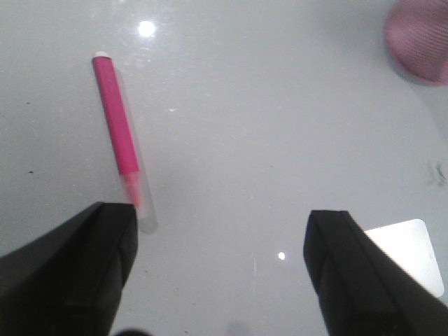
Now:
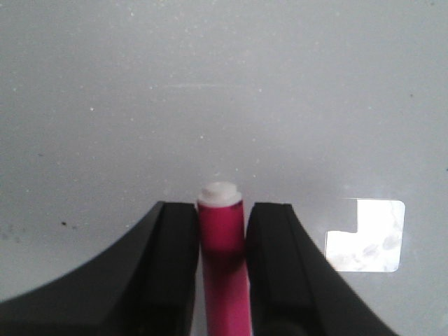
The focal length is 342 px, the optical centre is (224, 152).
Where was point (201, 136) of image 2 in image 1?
[81, 53]
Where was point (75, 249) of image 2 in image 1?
[36, 116]
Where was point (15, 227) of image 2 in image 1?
[8, 113]
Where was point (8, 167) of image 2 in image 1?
[3, 88]
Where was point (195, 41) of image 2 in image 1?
[71, 18]
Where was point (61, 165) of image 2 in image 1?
[25, 81]
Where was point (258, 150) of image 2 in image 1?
[107, 52]
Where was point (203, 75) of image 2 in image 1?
[77, 29]
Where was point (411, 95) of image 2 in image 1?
[165, 14]
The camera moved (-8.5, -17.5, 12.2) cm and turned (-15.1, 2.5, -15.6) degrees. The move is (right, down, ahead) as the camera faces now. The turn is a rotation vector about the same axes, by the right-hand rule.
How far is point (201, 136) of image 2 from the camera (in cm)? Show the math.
Same point in image 1: (81, 53)
Lens distortion: small
With the camera's turn undone = (81, 53) rotated by (15.1, -2.5, 15.6) degrees = (92, -103)
Parallax in y = -103 - 136 = -239 px
Pixels from centre = -103 - 152 = -255 px
Depth = (focal length × move down - pixels from centre × move ahead) / parallax = (342 × (-17.5) - (-255) × 12.2) / (-239) = (-5985 - (-3111)) / (-239) = -2874 / (-239) = 12.0 cm
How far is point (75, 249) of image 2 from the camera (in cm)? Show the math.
Same point in image 1: (36, 116)
Lens distortion: small
With the camera's turn undone = (36, 116) rotated by (15.1, -2.5, 15.6) degrees = (30, -40)
Parallax in y = -40 - 249 = -289 px
Pixels from centre = -40 - 152 = -192 px
Depth = (focal length × move down - pixels from centre × move ahead) / parallax = (342 × (-17.5) - (-192) × 12.2) / (-289) = (-5985 - (-2342.4)) / (-289) = -3642.6 / (-289) = 12.6 cm
